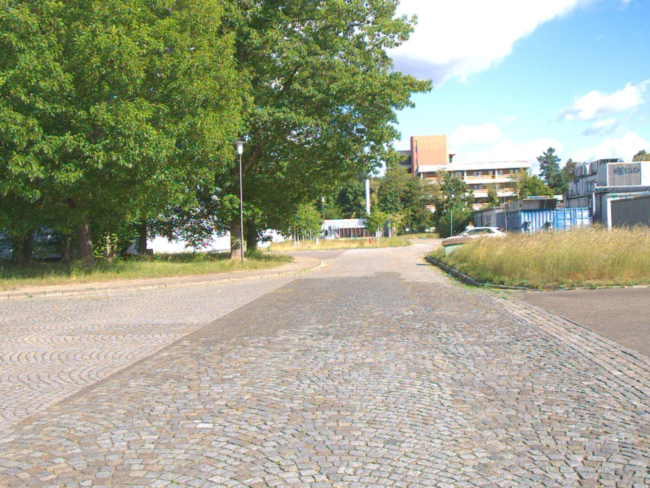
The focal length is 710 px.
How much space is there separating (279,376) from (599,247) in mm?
13743

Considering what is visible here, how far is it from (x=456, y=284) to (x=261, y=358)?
13073 millimetres

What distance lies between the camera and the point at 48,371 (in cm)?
852

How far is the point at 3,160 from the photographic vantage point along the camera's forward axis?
23.8 meters

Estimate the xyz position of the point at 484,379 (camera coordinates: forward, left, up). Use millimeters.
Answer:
(7360, -1631, -1320)

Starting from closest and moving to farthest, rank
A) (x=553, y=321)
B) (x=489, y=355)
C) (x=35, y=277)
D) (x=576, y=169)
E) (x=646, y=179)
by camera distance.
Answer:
(x=489, y=355)
(x=553, y=321)
(x=35, y=277)
(x=646, y=179)
(x=576, y=169)

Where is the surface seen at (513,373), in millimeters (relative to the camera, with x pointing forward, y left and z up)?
(7619, -1993, -1303)

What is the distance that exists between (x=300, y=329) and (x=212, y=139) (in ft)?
46.9

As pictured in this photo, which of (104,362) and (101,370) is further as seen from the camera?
(104,362)

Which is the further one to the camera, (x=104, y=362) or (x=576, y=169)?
(x=576, y=169)

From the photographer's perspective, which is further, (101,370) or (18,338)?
(18,338)

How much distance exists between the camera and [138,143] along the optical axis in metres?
21.4

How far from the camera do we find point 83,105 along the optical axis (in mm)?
21046

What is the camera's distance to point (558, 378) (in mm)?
7303

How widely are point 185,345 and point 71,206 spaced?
708 inches

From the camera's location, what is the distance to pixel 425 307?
14.6m

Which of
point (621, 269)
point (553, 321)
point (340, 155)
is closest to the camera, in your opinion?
point (553, 321)

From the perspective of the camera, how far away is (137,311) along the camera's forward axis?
15.4 metres

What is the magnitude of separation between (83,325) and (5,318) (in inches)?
117

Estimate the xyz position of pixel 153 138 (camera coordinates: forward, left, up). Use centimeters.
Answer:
(2124, 519, 302)

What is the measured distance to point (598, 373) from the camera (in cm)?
760

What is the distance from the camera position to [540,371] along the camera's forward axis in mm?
7611

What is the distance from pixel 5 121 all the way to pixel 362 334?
523 inches
